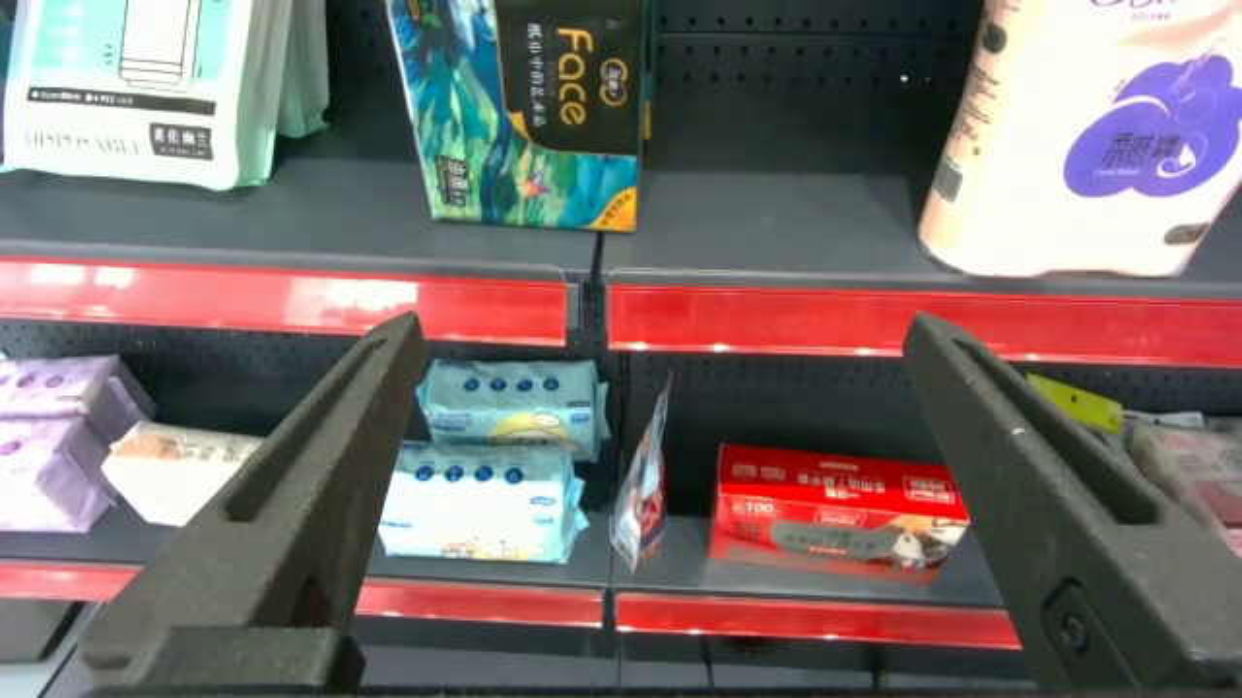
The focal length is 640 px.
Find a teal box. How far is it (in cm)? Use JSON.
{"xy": [524, 68], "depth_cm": 35.4}
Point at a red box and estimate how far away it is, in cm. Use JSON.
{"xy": [843, 514], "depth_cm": 62.2}
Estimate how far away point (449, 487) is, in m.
0.649
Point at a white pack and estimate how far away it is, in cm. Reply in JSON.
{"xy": [144, 76], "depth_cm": 44.9}
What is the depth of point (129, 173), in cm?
45.3
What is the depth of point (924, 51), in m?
0.561
